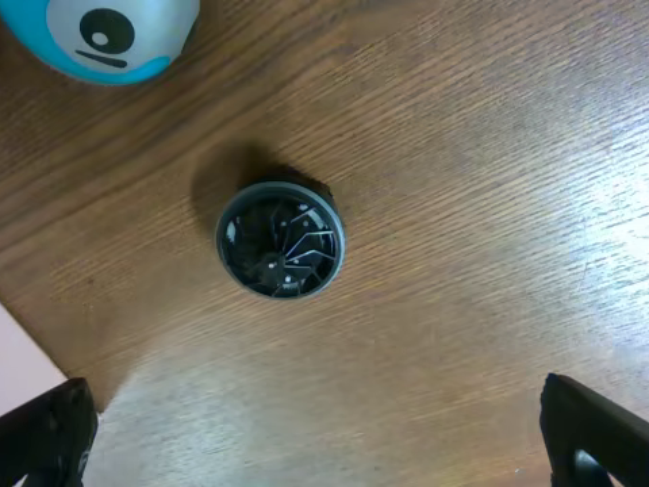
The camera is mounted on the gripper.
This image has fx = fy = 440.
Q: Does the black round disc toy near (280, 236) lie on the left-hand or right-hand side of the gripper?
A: Left, no doubt.
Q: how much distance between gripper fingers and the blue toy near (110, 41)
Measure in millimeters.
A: Approximately 109 mm.
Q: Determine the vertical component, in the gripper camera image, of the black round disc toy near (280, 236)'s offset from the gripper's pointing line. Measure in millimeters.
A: Shift 2 mm up to line up.
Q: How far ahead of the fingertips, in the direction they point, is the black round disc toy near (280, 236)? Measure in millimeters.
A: About 85 mm along the axis.
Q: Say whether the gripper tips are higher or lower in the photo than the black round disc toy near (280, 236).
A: In the photo, the gripper tips appear lower than the black round disc toy near (280, 236).
